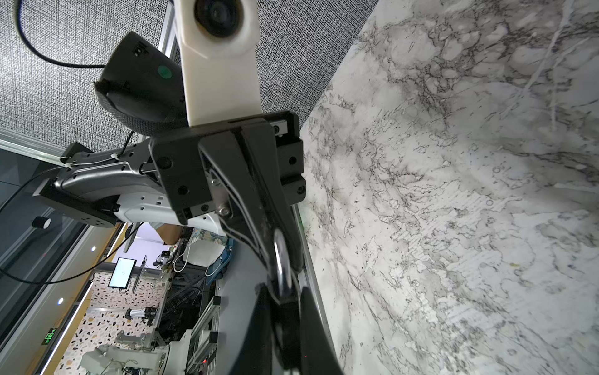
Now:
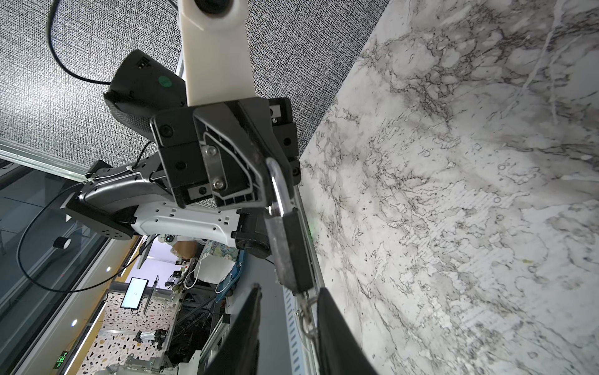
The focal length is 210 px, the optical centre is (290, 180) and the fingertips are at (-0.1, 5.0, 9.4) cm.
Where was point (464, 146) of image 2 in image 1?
[460, 145]
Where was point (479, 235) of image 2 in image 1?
[470, 236]
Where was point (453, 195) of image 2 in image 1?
[447, 195]
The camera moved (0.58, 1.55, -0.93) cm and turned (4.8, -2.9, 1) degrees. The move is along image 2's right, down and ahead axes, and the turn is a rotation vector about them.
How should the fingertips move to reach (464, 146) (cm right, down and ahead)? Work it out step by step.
Same point in image 1: (460, 145)
Lens distortion: small
Corrected for the turn = (460, 145) rotated by (-4.8, 2.9, -1) degrees = (476, 159)
Parallax in y = 159 - 146 = 13 px
Pixels from centre = 159 - 180 = -21 px
Depth = (focal length · move down - pixels from centre · move ahead) / parallax = (210 · 1.55 - (-21) · (-0.93)) / 13 = (325.5 - 19.53) / 13 = 305.97 / 13 = 23.5 cm
Right of the camera ≈ 19.5 cm
Down from the camera ≈ -3.5 cm
From the fingertips = (right, down, depth) - fingertips = (19.5, -3.5, 23.5) - (-0.1, 5.0, 9.4) = (19.6, -8.5, 14.1) cm
Would the fingertips close on that exact spot? no
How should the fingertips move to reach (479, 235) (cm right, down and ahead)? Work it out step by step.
Same point in image 1: (470, 236)
Lens distortion: small
Corrected for the turn = (470, 236) rotated by (-4.8, 2.9, -1) degrees = (496, 255)
Parallax in y = 255 - 235 = 20 px
Pixels from centre = 255 - 180 = 75 px
Depth = (focal length · move down - pixels from centre · move ahead) / parallax = (210 · 1.55 - 75 · (-0.93)) / 20 = (325.5 - (-69.75)) / 20 = 395.25 / 20 = 19.8 cm
Right of the camera ≈ 17.9 cm
Down from the camera ≈ 4.9 cm
From the fingertips = (right, down, depth) - fingertips = (17.9, 4.9, 19.8) - (-0.1, 5.0, 9.4) = (18.0, -0.1, 10.4) cm
Would the fingertips close on that exact spot? no
